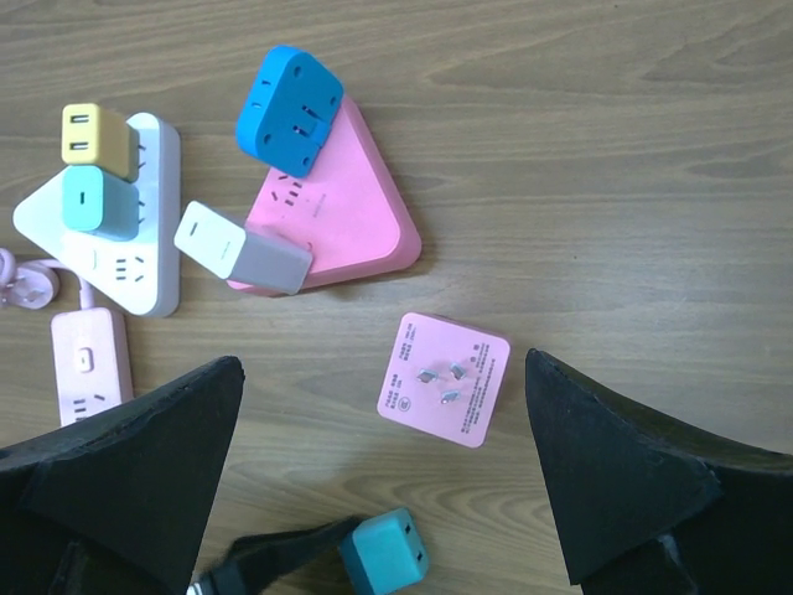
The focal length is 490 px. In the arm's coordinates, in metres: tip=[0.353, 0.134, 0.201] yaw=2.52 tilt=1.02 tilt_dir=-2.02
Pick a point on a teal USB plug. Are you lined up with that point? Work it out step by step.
Teal USB plug: pixel (100, 201)
Spot straight below the gripper: (450, 362)
Offset right in the image ~ -0.219 m
Offset up in the image ~ 0.104 m
Image right, in the arm's axes = (cos(yaw), sin(yaw)) = (cos(2.52), sin(2.52)) = (-0.813, 0.582)
Image up, in the arm's axes = (-sin(yaw), cos(yaw)) = (-0.582, -0.813)
Move = offset right * image right + offset up * image up = -0.219 * (-0.813, 0.582) + 0.104 * (-0.582, -0.813) = (0.118, -0.212) m
Goal = tip + move = (0.353, 0.134) + (0.118, -0.212) = (0.471, -0.078) m
Distance to move = sqrt(0.118**2 + (-0.212)**2) = 0.243 m
Lined up (within 0.02 m)? 0.243 >= 0.02, so no
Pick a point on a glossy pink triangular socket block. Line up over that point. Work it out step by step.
Glossy pink triangular socket block: pixel (345, 211)
Spot straight below the gripper: (450, 362)
Offset right in the image ~ -0.064 m
Offset up in the image ~ 0.091 m
Image right, in the arm's axes = (cos(yaw), sin(yaw)) = (cos(2.52), sin(2.52)) = (-0.813, 0.582)
Image up, in the arm's axes = (-sin(yaw), cos(yaw)) = (-0.582, -0.813)
Move = offset right * image right + offset up * image up = -0.064 * (-0.813, 0.582) + 0.091 * (-0.582, -0.813) = (-0.001, -0.111) m
Goal = tip + move = (0.353, 0.134) + (-0.001, -0.111) = (0.352, 0.023) m
Distance to move = sqrt((-0.001)**2 + (-0.111)**2) = 0.111 m
Already lined up (within 0.02 m)? 0.111 >= 0.02, so no
